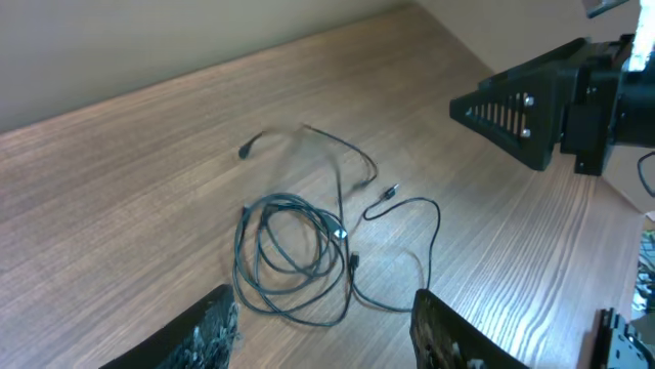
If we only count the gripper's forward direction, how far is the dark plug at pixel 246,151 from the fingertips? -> About 36.7 cm
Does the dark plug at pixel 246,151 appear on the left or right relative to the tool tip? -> Left
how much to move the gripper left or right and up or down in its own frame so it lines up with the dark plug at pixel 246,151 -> Left by 11.4 cm, then down by 8.9 cm
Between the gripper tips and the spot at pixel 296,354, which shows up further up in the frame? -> The gripper tips
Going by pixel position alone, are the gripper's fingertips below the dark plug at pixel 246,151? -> Yes
